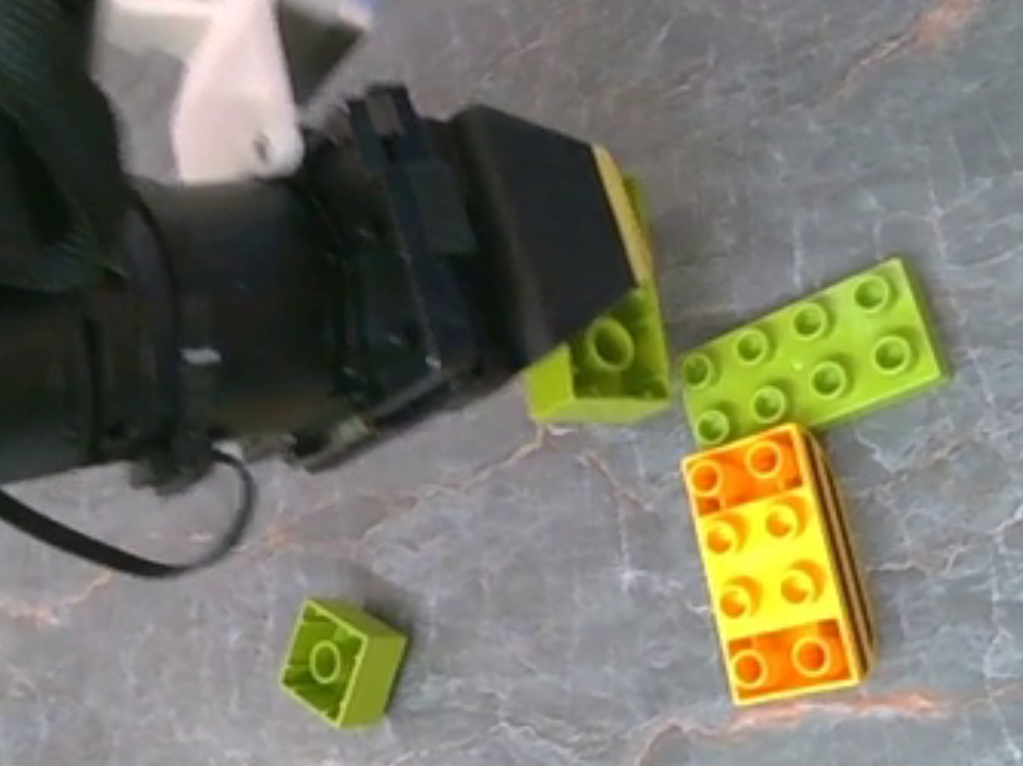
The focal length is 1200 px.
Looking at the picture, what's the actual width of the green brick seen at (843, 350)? 3.0 centimetres.
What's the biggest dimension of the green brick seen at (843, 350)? 6.3 centimetres.
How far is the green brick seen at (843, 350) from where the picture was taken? 29.3 centimetres.
